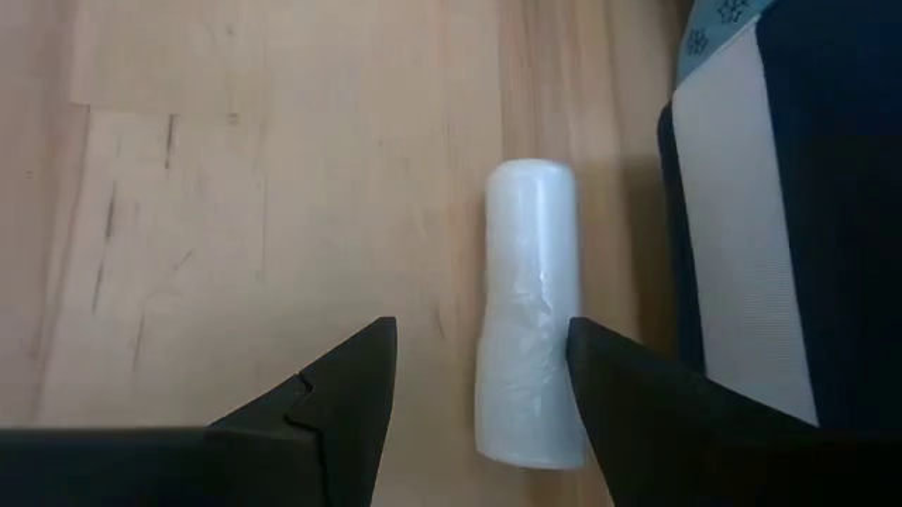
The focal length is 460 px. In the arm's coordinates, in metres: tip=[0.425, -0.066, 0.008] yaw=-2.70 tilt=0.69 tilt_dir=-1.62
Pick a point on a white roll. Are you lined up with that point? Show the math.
White roll: at (530, 434)
Spot straight below the gripper: (485, 334)
Offset right in the image ~ 0.009 m
Offset up in the image ~ -0.023 m
Image right, in the arm's axes = (cos(yaw), sin(yaw)) = (cos(-2.70), sin(-2.70)) = (-0.904, -0.427)
Image up, in the arm's axes = (-sin(yaw), cos(yaw)) = (0.427, -0.904)
Move = offset right * image right + offset up * image up = 0.009 * (-0.904, -0.427) + (-0.023) * (0.427, -0.904) = (-0.018, 0.017) m
Goal = tip + move = (0.425, -0.066) + (-0.018, 0.017) = (0.407, -0.049) m
Distance to move = sqrt((-0.018)**2 + 0.017**2) = 0.025 m
Lined up (within 0.02 m)? 0.025 >= 0.02, so no
